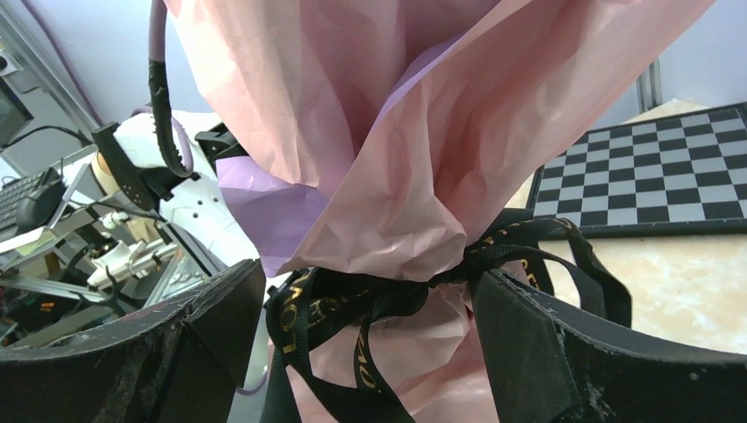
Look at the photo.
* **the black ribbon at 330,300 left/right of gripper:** left
